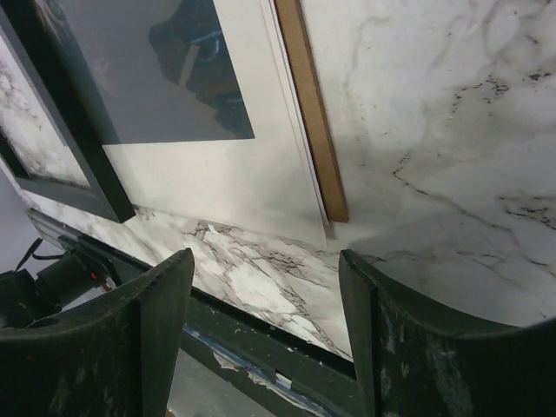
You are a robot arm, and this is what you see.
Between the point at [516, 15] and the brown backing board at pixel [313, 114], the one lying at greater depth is the brown backing board at pixel [313, 114].
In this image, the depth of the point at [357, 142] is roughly 11.7 cm.
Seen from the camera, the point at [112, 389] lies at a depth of 7.5 cm.
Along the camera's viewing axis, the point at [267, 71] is 12.5 cm out.
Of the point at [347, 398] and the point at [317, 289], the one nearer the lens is the point at [317, 289].
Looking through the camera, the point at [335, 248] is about 15.2 cm away.
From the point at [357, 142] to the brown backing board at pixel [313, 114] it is 1.9 cm.
